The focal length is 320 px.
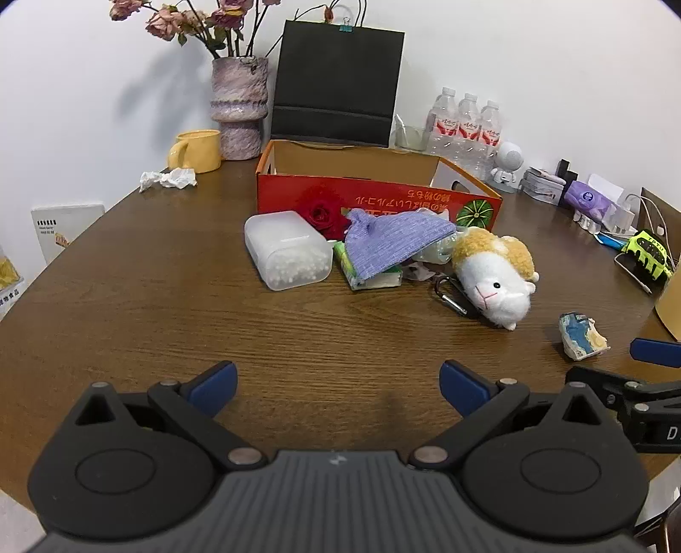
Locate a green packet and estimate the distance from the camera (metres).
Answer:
(375, 279), 0.296 metres

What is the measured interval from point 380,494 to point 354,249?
0.884ft

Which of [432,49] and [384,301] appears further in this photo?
[432,49]

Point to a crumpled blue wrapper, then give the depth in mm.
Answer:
[582, 335], 245 mm

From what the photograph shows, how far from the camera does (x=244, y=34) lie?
1.840 ft

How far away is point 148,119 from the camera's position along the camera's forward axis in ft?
2.172

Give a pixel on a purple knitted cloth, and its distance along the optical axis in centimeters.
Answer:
(396, 241), 28.3 centimeters

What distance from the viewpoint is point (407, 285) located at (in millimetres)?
316

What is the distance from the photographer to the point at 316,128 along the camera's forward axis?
0.616 metres

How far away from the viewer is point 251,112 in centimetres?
58.7

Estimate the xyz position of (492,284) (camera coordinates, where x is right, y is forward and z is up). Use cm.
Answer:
(13.5, 25.8, 0.1)

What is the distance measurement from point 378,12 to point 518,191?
2.006 ft

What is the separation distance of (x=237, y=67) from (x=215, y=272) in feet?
1.611

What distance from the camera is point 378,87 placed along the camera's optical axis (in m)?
0.565

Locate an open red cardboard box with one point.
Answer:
[375,199]

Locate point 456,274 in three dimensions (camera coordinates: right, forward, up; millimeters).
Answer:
(131, 339, 13)

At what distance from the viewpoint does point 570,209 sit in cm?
74.6

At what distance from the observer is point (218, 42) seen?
47.9 cm

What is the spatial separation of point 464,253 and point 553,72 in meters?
0.796

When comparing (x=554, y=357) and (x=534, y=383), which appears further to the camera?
(x=554, y=357)

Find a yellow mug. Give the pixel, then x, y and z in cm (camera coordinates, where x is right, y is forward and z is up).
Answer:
(198, 150), at (-27.1, 53.6, 26.2)

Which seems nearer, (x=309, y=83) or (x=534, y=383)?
(x=534, y=383)

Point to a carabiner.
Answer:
[451,294]
